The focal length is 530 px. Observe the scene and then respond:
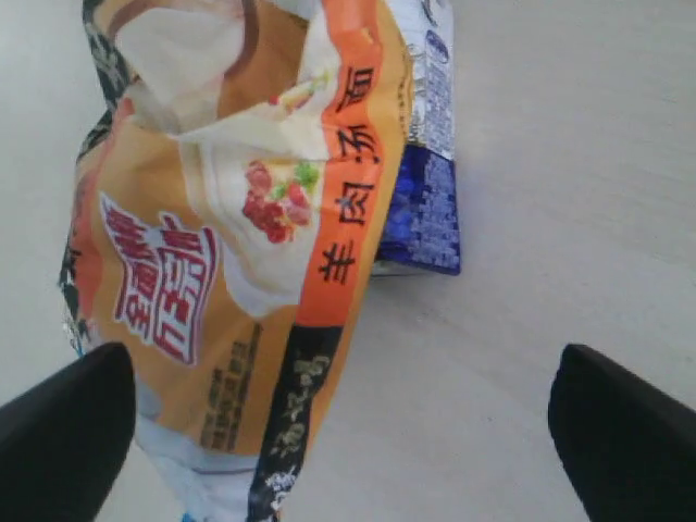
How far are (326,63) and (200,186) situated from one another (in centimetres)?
4.2

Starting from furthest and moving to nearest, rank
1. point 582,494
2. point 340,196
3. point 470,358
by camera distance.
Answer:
point 470,358 → point 340,196 → point 582,494

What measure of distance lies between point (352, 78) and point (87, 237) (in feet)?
0.291

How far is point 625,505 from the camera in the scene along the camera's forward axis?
94 mm

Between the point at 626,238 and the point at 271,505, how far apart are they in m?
0.130

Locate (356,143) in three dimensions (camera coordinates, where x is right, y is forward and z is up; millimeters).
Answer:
(2, 128, 23)

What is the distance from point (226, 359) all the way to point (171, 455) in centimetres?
3.7

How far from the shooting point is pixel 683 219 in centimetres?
14.7

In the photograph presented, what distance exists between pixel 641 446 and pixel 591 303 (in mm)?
75

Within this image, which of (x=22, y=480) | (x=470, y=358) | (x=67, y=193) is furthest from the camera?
(x=67, y=193)

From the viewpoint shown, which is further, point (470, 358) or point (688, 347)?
point (470, 358)

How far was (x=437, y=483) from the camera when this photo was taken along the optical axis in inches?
7.09

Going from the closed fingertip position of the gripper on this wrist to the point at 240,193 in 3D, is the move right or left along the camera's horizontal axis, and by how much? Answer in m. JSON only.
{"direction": "left", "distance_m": 0.025}

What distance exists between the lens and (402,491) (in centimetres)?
18.8

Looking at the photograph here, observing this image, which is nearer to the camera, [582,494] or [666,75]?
[582,494]

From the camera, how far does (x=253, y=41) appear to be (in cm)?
14.5

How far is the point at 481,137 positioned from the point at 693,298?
8.3 cm

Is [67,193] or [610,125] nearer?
[610,125]

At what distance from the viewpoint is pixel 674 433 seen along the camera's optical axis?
82 millimetres

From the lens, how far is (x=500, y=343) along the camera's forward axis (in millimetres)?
174

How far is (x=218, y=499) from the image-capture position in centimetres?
15.6

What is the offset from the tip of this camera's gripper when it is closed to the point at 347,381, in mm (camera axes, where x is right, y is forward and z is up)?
(1, 91, -24)

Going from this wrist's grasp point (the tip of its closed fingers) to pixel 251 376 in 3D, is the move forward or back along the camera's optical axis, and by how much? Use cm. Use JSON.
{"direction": "forward", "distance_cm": 2.5}

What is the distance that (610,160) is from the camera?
0.162 metres

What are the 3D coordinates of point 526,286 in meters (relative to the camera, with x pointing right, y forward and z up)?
(0.058, 0.172, -0.015)

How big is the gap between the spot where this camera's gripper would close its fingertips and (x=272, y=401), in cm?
3.6

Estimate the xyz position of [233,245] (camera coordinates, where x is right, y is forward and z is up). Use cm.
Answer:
(-2.9, 13.6, -0.2)
